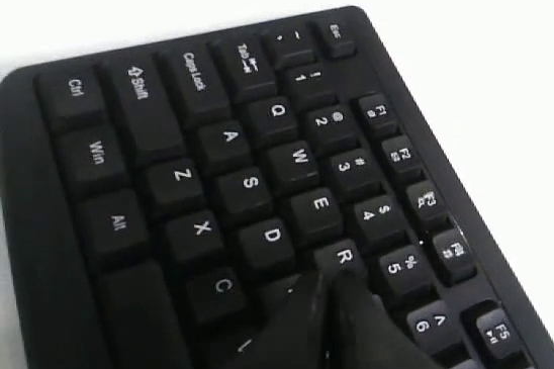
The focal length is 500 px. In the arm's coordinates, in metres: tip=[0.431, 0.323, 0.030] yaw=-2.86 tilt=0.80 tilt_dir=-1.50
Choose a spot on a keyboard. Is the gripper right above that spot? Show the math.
Keyboard: pixel (183, 173)
Where the gripper would land: (305, 346)
Gap right in the image ≈ -0.041 m
Gap up in the image ≈ 0.050 m
Image right, in the arm's axes = (cos(yaw), sin(yaw)) = (cos(-2.86), sin(-2.86)) = (-0.961, -0.278)
Image up, in the arm's axes = (-sin(yaw), cos(yaw)) = (0.278, -0.961)
Move = gap right × image right + gap up × image up = -0.041 × (-0.961, -0.278) + 0.050 × (0.278, -0.961) = (0.053, -0.037) m
Target = tip + move = (0.431, 0.323) + (0.053, -0.037) = (0.484, 0.286) m
Distance to move = √(0.053² + (-0.037)²) = 0.065 m
Lined up (within 0.02 m)? 0.065 ≥ 0.02, so no
